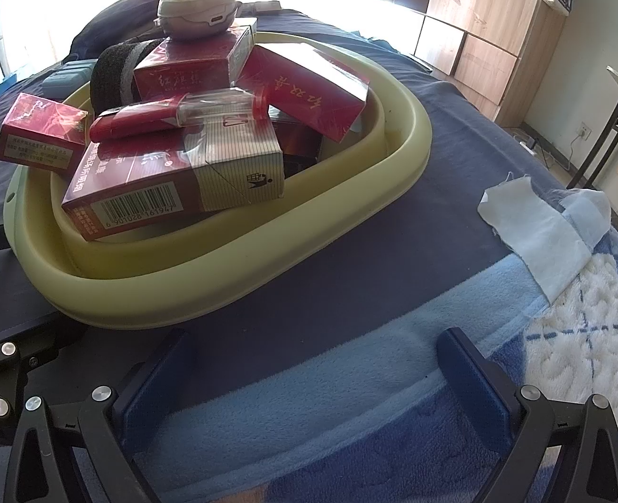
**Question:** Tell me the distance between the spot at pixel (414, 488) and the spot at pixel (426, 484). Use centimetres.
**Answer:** The distance is about 0.6 centimetres.

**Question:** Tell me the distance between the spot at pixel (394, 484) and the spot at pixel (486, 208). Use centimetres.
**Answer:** The distance is about 18.7 centimetres.

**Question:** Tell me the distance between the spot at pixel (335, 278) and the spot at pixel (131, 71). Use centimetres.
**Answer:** The distance is about 19.0 centimetres.

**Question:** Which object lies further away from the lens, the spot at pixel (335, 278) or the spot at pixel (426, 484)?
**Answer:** Farther: the spot at pixel (335, 278)

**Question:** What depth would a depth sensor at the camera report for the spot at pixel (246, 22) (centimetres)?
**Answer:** It's about 15.0 centimetres away.

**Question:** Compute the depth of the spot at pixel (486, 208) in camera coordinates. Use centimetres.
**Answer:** The depth is 18.4 centimetres.

